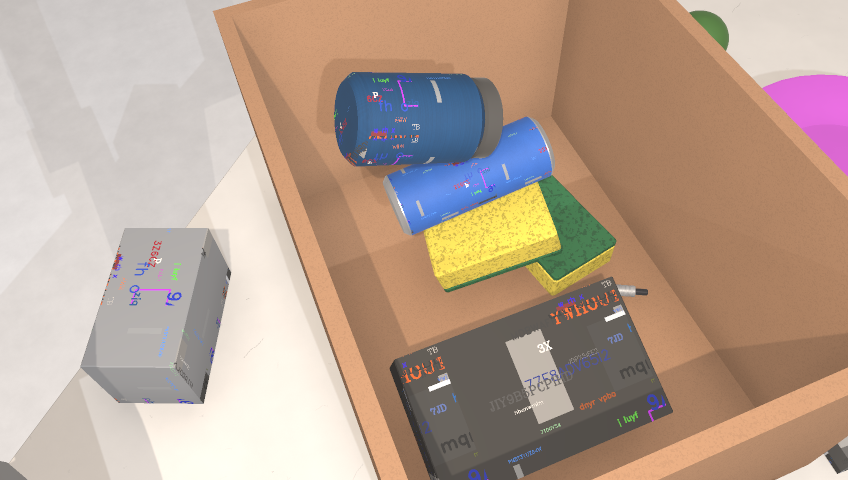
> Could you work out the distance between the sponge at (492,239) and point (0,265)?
1.305 m.
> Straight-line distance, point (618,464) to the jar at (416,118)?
0.295 m.
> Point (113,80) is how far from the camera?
1.786 m.
